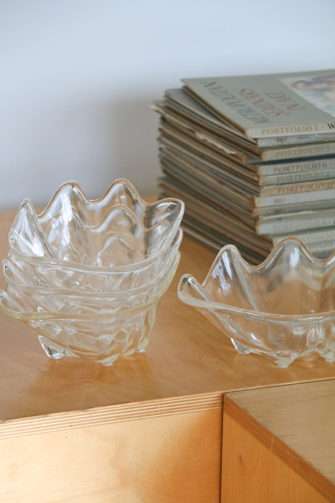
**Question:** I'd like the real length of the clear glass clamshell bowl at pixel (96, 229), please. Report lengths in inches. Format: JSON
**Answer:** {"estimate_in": 5.1}

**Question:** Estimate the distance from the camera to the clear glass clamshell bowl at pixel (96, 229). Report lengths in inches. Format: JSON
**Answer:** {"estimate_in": 25.5}

